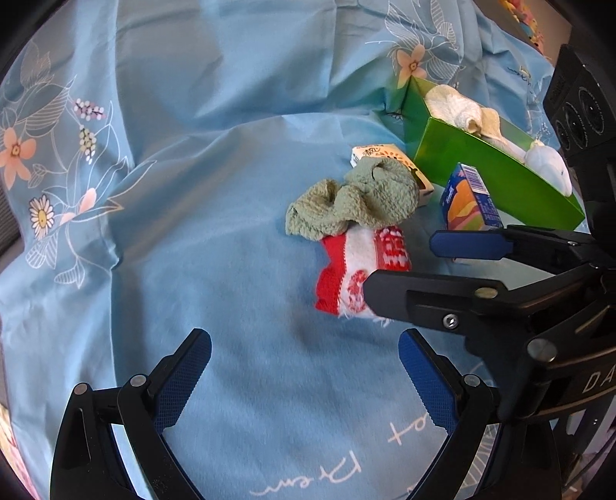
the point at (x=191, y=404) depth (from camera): 11.3 cm
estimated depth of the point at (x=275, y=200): 19.7 cm
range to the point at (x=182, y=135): 23.1 cm
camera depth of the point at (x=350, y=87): 24.4 cm
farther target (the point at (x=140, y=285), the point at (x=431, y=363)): the point at (x=140, y=285)
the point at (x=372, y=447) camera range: 10.5 cm
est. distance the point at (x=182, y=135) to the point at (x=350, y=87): 22.2 cm
